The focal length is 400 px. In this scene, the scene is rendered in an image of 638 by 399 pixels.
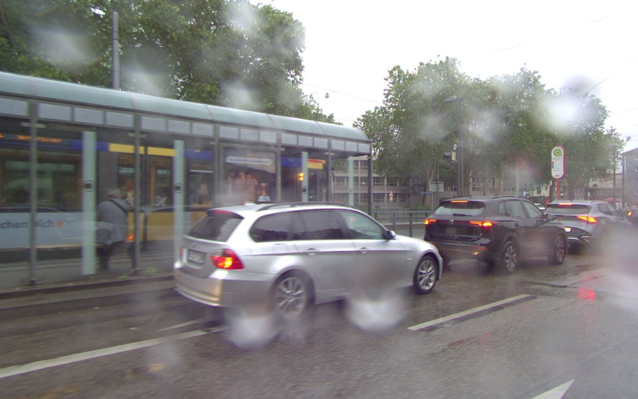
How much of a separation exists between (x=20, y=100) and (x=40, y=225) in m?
3.39

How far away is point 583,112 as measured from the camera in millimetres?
63187

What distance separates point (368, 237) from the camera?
5863 millimetres

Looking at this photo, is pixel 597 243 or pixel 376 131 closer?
pixel 597 243

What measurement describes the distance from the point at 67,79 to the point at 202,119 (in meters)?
2.11

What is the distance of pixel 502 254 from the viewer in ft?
28.4

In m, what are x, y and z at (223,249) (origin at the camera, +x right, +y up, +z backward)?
(-1.11, -0.56, -4.62)

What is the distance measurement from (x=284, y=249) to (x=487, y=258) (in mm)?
5445

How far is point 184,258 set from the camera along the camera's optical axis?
16.4ft

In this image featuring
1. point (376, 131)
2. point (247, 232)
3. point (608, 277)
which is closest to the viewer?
point (247, 232)

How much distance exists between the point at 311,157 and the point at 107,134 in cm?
619

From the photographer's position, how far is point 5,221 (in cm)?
757

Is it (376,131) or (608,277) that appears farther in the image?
(376,131)

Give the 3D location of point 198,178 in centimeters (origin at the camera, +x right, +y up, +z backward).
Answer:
(-305, 51, -1004)

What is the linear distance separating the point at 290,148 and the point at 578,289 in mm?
9520

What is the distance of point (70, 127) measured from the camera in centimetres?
719

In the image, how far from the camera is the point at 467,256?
8.37 metres

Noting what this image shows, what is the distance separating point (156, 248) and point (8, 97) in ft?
15.4

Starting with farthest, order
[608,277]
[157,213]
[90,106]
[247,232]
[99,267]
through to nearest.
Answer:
[157,213] > [608,277] > [99,267] > [90,106] > [247,232]

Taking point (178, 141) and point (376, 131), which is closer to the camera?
point (178, 141)

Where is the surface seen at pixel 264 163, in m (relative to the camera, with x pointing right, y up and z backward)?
(-1.09, 0.68, -7.93)

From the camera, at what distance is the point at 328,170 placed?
9256 mm

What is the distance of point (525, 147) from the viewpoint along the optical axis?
5034 centimetres
